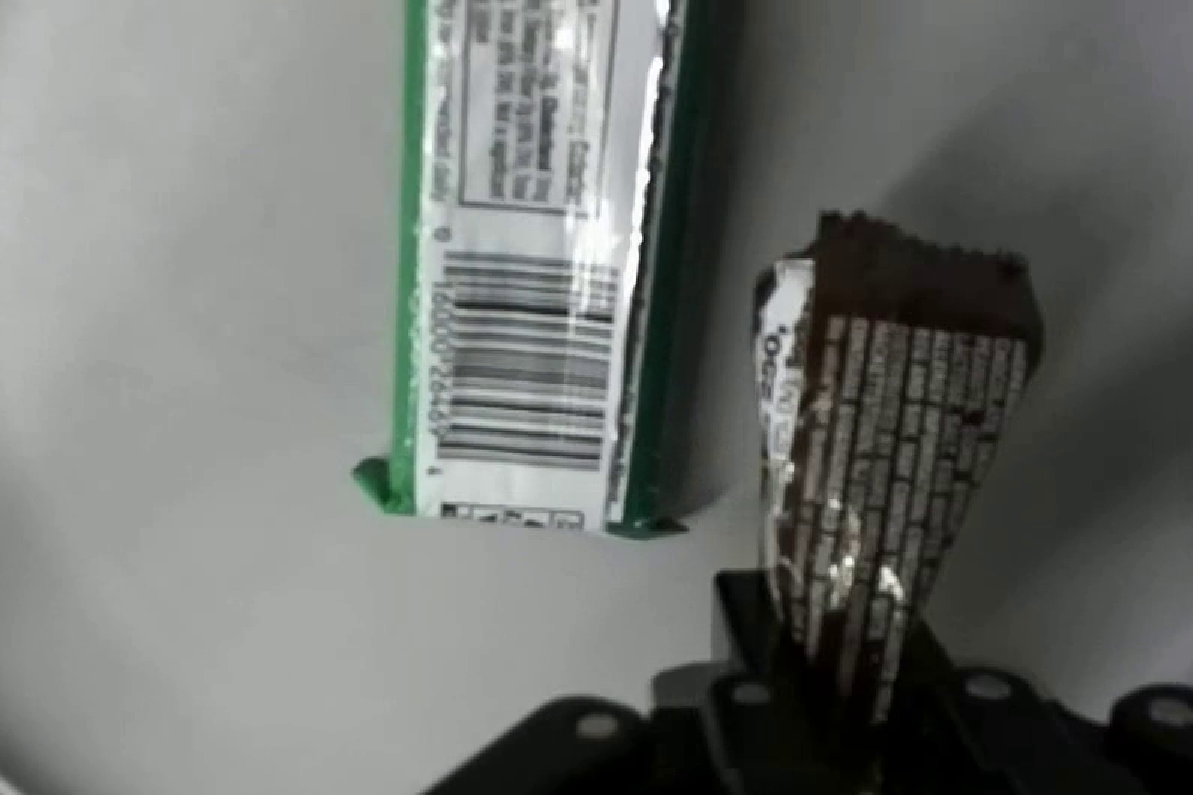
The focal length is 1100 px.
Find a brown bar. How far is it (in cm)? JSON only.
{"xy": [902, 437], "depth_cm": 12.7}
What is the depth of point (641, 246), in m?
0.152
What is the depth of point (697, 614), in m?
0.209
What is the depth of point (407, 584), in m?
0.205
